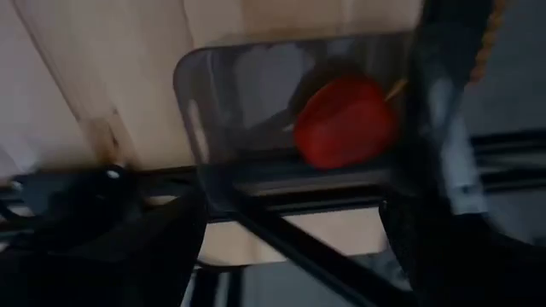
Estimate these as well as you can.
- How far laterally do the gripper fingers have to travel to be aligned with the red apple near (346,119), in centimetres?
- It comes to 4.6 centimetres right.
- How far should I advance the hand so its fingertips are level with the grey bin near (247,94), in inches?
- 6.8 inches in the pointing direction.
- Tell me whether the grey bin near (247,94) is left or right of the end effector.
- Left, judging by the image.
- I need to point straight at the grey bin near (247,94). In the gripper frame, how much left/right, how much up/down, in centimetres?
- It's 3.7 centimetres left and 2.1 centimetres up.
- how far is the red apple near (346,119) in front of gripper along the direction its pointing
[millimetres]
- Something like 117 millimetres.
